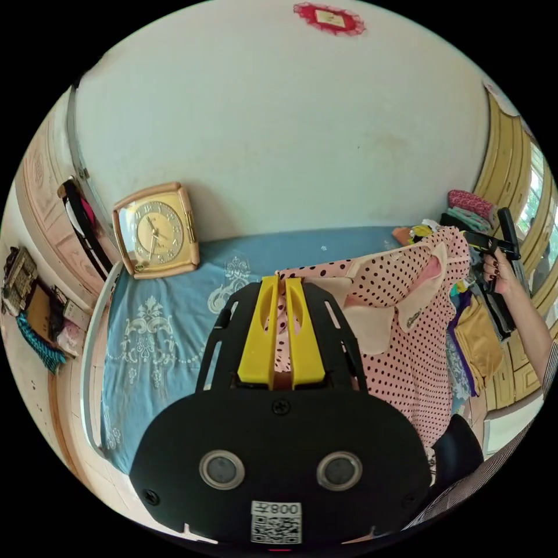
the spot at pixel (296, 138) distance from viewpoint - 17 inches
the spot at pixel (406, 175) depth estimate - 23 inches
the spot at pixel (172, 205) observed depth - 19 inches
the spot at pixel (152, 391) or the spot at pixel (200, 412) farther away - the spot at pixel (152, 391)
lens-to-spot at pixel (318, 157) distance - 20 inches
